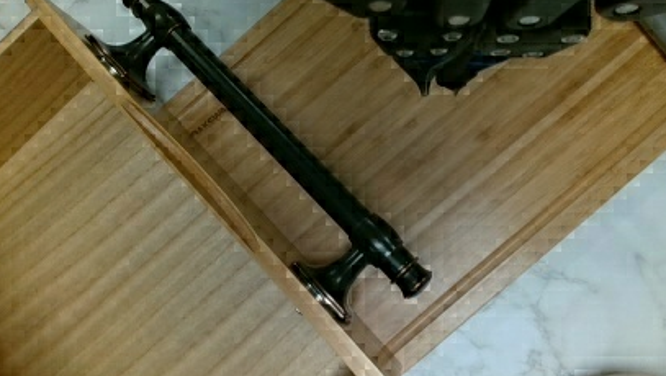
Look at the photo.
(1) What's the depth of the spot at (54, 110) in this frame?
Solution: The camera is 43.7 centimeters from the spot at (54, 110).
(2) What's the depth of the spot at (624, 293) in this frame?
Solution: The camera is 36.6 centimeters from the spot at (624, 293).
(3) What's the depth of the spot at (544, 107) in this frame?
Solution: The camera is 38.6 centimeters from the spot at (544, 107).
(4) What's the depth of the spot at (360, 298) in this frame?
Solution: The camera is 38.9 centimeters from the spot at (360, 298).
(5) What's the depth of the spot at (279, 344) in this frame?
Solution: The camera is 38.6 centimeters from the spot at (279, 344).
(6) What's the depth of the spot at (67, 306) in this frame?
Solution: The camera is 41.5 centimeters from the spot at (67, 306).
